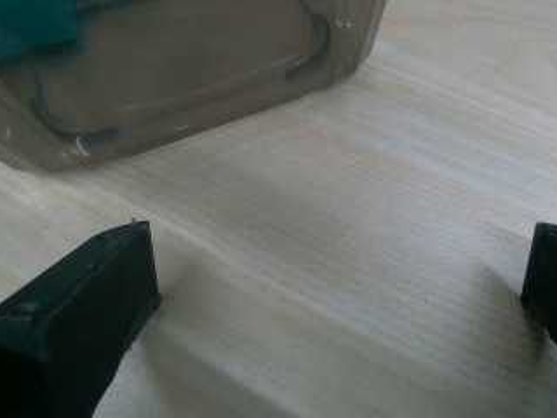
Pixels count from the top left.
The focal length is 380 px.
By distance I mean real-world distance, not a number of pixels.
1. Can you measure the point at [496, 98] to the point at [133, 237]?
Approximately 121 millimetres.
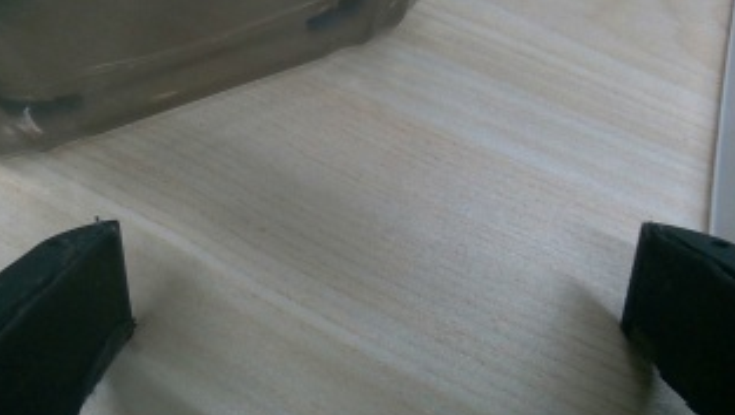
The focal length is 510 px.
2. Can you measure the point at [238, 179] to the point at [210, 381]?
Approximately 43 millimetres.
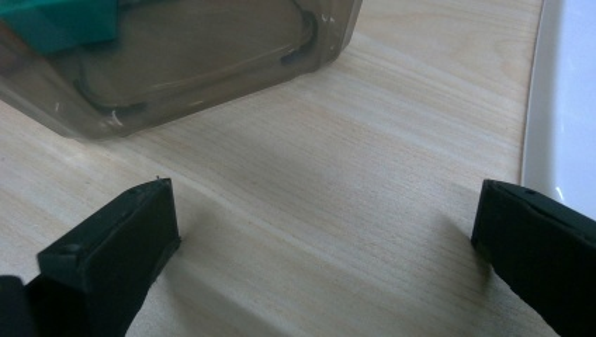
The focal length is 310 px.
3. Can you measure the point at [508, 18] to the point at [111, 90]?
Approximately 182 millimetres.
